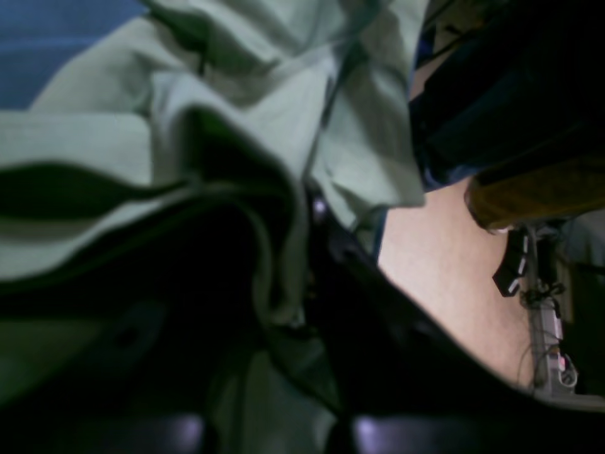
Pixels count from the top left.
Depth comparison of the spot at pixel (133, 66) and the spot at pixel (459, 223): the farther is the spot at pixel (459, 223).
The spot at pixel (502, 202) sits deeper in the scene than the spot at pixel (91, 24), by 1.4 m.
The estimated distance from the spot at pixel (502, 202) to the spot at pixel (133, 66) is 1.6 m.
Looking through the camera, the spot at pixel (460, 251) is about 1.5 m away.
